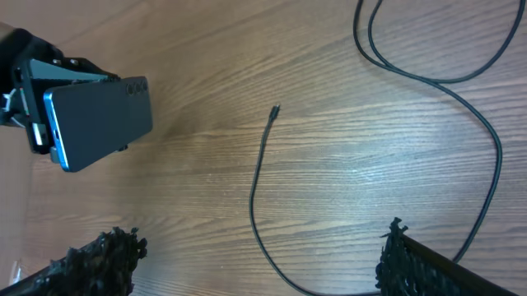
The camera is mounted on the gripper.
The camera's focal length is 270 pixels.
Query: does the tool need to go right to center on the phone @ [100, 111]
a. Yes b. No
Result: b
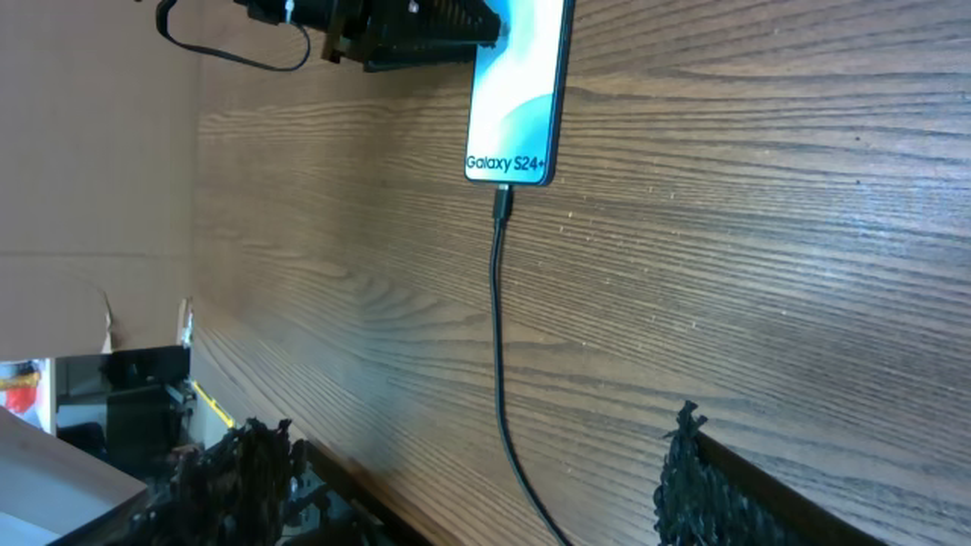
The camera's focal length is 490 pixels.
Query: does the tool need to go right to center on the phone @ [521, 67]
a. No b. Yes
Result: b
